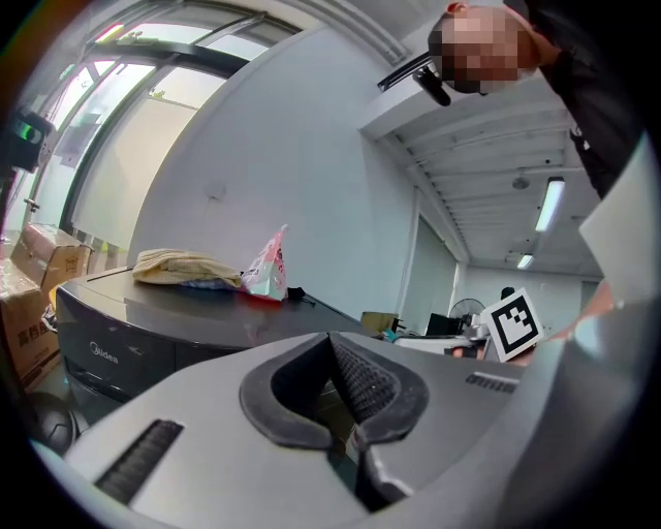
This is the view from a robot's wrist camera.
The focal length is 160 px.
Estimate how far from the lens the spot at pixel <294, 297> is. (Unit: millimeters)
That's 520 mm.
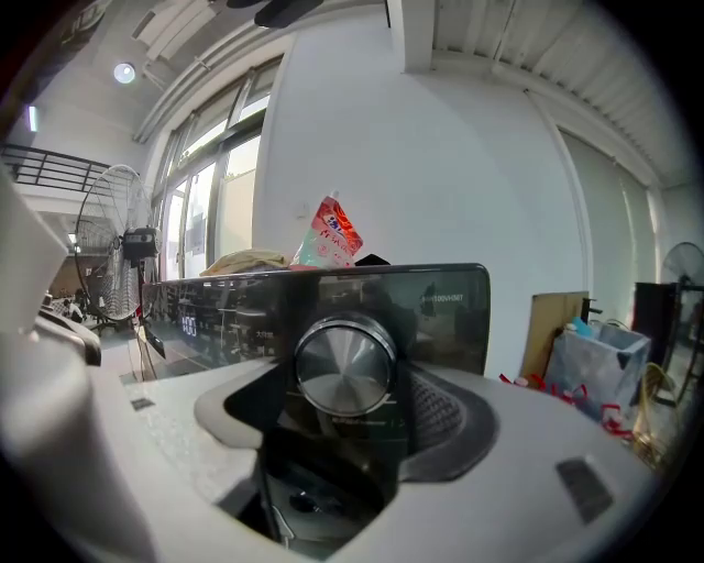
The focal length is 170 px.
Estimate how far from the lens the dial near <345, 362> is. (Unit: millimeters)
That's 80 mm.
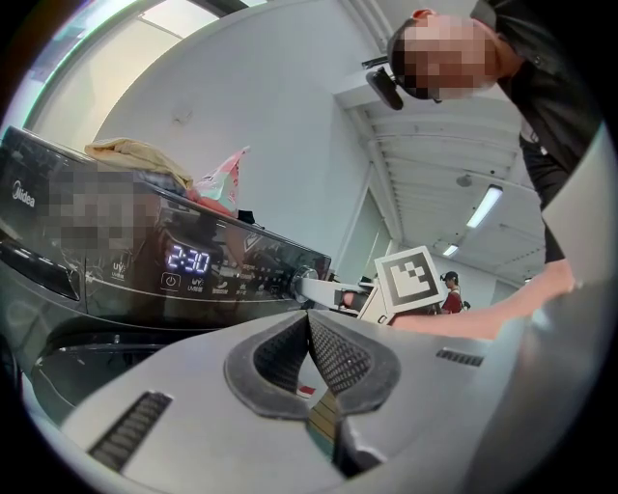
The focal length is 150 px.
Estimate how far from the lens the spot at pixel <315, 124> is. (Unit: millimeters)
That's 1066 mm.
